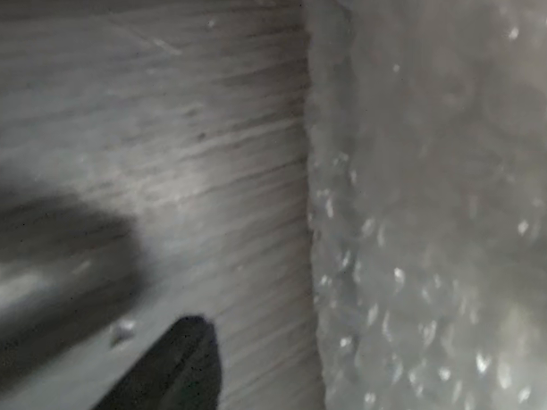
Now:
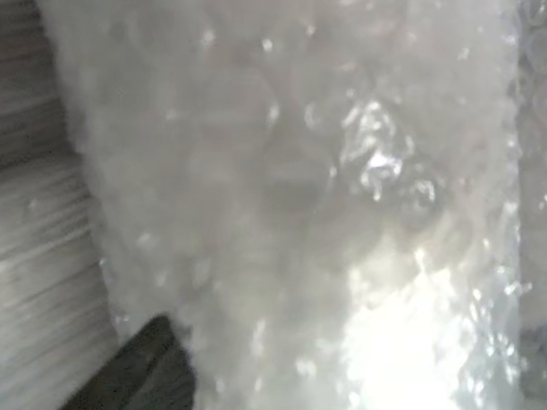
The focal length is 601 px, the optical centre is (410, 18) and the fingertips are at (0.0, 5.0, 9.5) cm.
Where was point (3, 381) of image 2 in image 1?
[235, 251]
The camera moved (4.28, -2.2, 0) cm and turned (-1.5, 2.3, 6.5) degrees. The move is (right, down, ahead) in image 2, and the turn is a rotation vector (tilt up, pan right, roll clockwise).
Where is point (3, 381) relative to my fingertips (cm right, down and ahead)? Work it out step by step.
Same point in image 1: (235, 251)
Lens distortion: small
Without the rotation = (235, 251) rotated by (1.5, -2.3, -6.5) degrees = (237, 255)
Disparity in x = 237 − 3 = 234 px
Pixels from centre = 237 − 410 = -173 px
Depth = (focal length × move right − pixels from centre × move ahead) ÷ disparity = (601 × 4.28 − (-173) × 0) ÷ 234 = (2572.28 − 0) ÷ 234 = 2572.28 ÷ 234 = 11.0 cm
Right of the camera ≈ -7.5 cm
Down from the camera ≈ 6.3 cm
From the fingertips = (right, down, depth) − fingertips = (-7.5, 6.3, 11.0) − (0.0, 5.0, 9.5) = (-7.5, 1.3, 1.5) cm
Between the fingers? no
